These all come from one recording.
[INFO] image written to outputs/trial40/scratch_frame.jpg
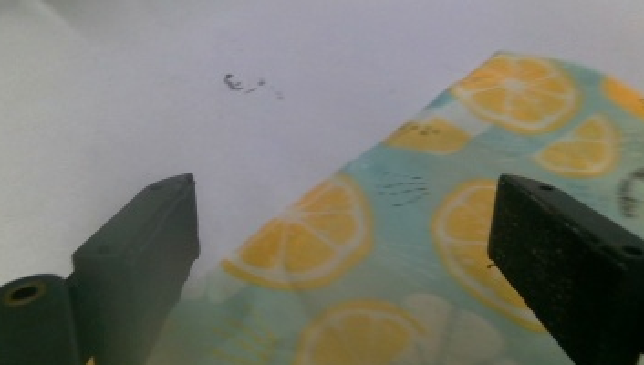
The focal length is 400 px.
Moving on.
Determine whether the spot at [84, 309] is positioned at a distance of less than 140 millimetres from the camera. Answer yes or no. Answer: Yes
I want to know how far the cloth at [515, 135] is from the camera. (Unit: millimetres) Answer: 147 millimetres.
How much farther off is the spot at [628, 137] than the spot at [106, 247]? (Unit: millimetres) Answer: Close to 85 millimetres.
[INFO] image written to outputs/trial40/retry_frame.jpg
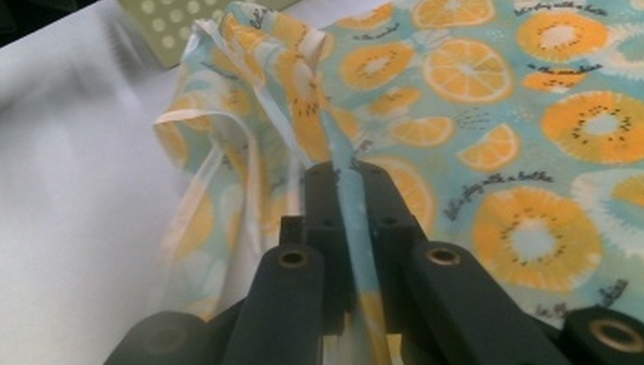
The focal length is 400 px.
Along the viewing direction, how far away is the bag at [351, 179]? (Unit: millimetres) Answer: Looks like 96 millimetres.
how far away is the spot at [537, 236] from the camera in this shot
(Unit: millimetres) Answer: 159 millimetres.
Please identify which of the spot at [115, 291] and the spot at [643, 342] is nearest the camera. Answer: Looks like the spot at [643, 342].
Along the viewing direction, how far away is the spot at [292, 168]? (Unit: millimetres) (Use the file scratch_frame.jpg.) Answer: Around 148 millimetres.
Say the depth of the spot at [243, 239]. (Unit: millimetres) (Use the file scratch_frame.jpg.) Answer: 132 millimetres.
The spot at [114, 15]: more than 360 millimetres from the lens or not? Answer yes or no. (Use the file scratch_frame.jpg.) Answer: No
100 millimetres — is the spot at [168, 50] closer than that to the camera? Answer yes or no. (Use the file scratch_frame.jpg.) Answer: No
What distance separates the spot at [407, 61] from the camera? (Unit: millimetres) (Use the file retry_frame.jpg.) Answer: I'd estimate 247 millimetres.
